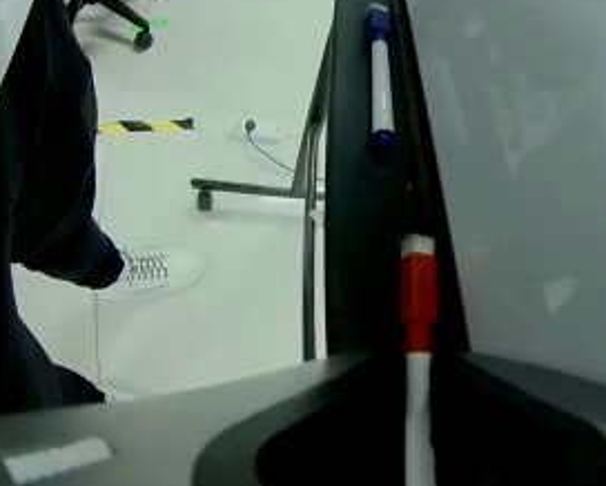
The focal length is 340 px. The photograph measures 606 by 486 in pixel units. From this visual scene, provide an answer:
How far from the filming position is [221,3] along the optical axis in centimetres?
121.4

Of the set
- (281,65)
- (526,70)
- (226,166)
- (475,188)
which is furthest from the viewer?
(281,65)

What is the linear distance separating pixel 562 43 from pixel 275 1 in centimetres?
155.2

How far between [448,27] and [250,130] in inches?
37.81

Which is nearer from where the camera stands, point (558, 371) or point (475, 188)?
point (558, 371)

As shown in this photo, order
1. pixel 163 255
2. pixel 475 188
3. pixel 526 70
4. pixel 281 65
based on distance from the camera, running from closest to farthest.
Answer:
pixel 526 70, pixel 475 188, pixel 163 255, pixel 281 65

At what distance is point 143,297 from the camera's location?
34.60 inches

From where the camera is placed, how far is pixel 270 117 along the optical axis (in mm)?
1067

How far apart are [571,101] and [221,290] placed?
893 mm

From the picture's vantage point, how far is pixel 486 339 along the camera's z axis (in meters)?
0.095

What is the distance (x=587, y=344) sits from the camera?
0.065 metres

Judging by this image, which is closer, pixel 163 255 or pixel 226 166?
pixel 163 255

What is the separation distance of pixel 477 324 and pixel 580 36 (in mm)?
98

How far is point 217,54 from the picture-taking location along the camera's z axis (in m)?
1.130

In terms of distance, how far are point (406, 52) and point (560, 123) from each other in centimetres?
12.7

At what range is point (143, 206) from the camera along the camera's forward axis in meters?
0.939

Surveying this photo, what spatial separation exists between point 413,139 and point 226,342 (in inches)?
31.95

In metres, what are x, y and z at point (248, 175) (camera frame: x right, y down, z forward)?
(-0.162, -0.191, 0.993)

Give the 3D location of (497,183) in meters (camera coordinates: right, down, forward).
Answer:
(0.060, -0.017, 0.091)

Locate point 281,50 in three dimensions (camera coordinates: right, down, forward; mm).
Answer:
(-116, -711, 1172)

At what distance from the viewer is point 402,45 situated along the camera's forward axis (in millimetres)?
164

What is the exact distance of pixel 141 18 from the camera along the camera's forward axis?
1.043m
